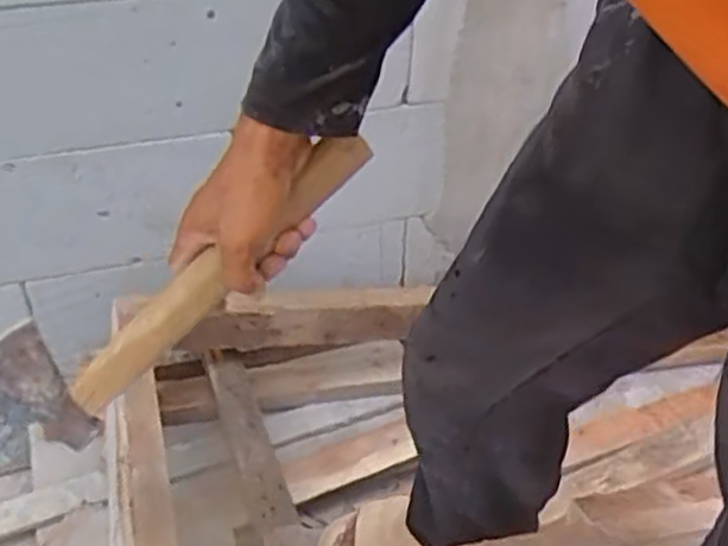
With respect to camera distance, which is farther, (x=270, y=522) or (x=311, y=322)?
(x=311, y=322)

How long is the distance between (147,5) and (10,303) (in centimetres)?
49.5

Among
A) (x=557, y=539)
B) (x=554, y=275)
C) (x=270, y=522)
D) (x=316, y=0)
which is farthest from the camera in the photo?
(x=270, y=522)

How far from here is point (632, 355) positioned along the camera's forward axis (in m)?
0.648

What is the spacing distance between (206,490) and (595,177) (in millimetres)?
782

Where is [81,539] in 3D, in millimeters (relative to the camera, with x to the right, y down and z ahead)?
(-367, 347, 1066)

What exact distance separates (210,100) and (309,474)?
21.40 inches

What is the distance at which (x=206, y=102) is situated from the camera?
110.2 cm

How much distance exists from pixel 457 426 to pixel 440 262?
29.57 inches

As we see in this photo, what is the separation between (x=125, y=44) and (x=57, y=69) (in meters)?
0.087

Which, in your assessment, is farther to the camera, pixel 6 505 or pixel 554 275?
pixel 6 505

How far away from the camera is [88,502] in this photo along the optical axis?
1.129 m

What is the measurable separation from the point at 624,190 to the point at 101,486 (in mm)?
889

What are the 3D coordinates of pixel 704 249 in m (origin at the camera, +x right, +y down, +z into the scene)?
(0.215, -0.015, 0.524)

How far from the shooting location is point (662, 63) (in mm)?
518

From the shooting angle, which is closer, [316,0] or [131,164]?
[316,0]

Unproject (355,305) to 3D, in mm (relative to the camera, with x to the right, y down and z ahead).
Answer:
(-12, 47, 1185)

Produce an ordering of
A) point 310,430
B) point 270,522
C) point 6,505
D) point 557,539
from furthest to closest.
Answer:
point 310,430 > point 6,505 > point 270,522 > point 557,539

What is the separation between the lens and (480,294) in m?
0.614

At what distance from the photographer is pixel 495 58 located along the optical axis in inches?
47.58

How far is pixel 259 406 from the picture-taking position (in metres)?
1.151

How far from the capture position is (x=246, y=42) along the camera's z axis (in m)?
1.094

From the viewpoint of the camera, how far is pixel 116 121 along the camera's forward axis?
1.054m
